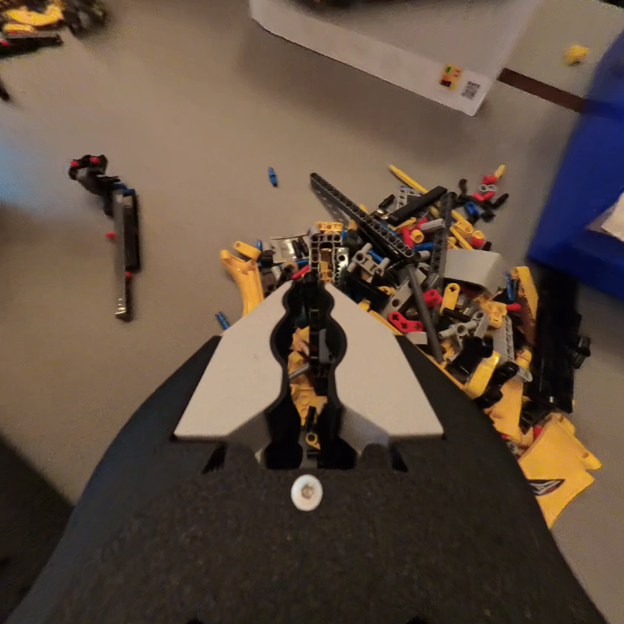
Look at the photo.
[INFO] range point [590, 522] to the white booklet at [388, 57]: 0.399 meters
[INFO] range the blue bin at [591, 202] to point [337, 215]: 0.160 meters
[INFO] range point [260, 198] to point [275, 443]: 0.198 meters
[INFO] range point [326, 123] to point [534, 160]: 0.194 meters
